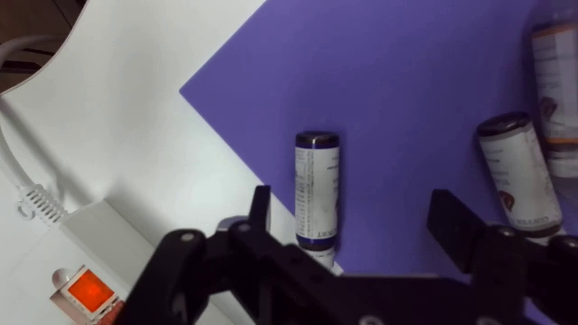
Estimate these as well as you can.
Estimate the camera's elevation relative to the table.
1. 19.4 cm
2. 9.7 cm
1.

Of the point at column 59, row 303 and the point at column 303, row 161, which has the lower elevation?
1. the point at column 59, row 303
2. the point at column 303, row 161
2.

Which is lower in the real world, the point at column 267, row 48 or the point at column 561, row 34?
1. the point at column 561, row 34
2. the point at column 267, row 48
2.

